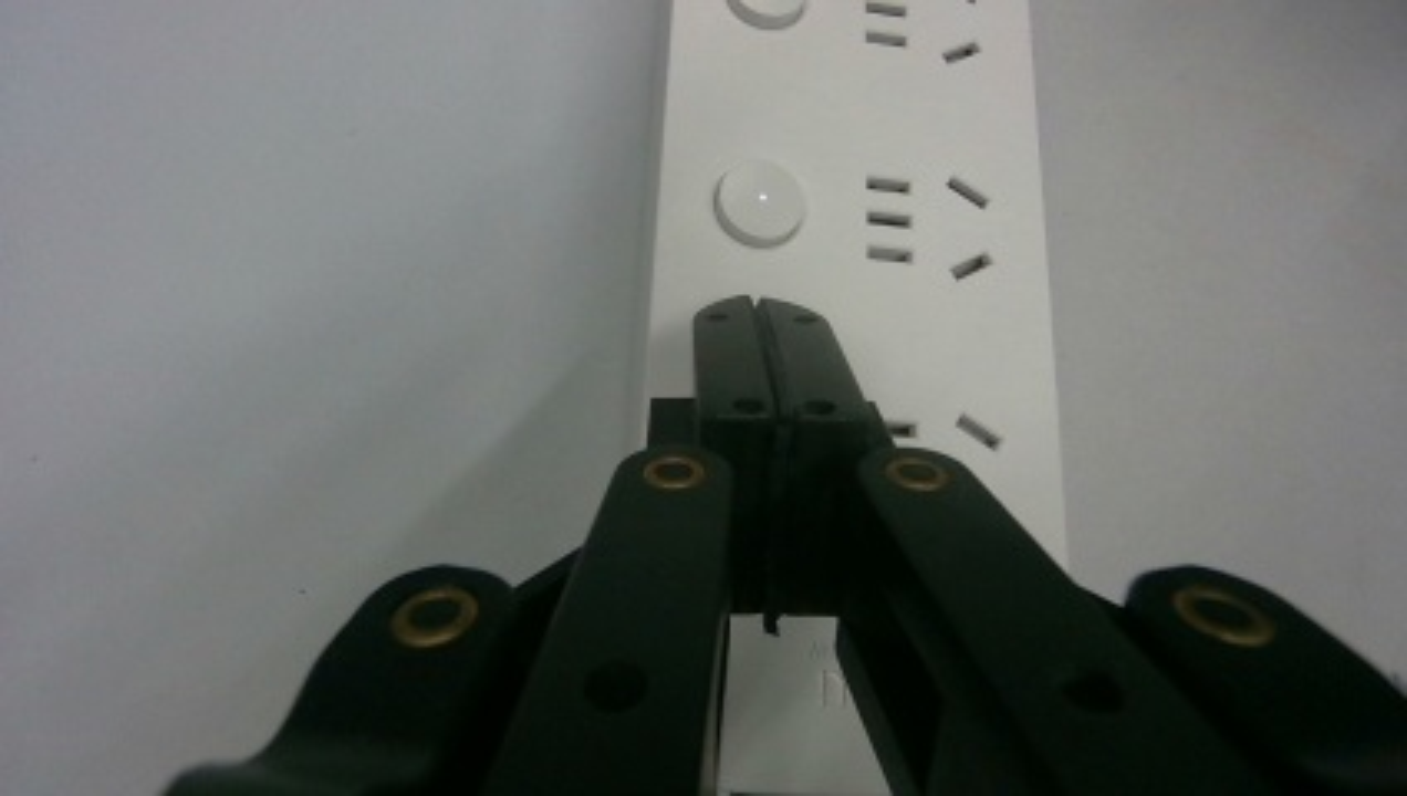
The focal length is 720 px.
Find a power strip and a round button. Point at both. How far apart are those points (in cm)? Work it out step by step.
Power strip: pixel (851, 104), depth ≈ 12.7 cm
Round button: pixel (758, 207), depth ≈ 11.9 cm
Difference in the image plane ≈ 2.7 cm
Depth difference = 12.7 − 11.9 = 0.8 cm
Total distance = √(difference in the image plane² + depth difference²) = √(2.7² + 0.8²) = 2.8 cm
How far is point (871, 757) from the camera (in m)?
0.092
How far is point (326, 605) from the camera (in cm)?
12.3
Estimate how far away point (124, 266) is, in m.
0.132
